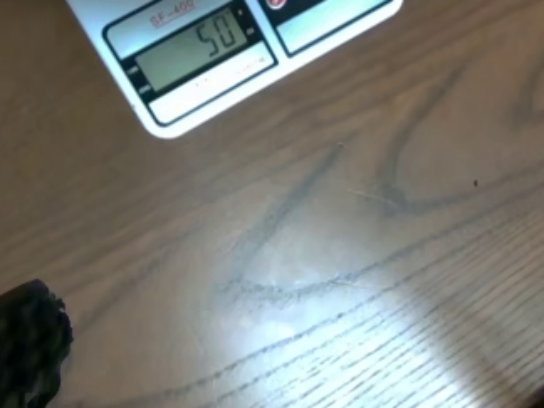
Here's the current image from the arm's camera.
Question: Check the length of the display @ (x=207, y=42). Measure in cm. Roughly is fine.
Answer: Roughly 5cm at its longest.

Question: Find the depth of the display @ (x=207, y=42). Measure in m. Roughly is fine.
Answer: Approximately 0.27m.

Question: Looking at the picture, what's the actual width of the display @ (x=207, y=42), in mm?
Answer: About 20mm across.

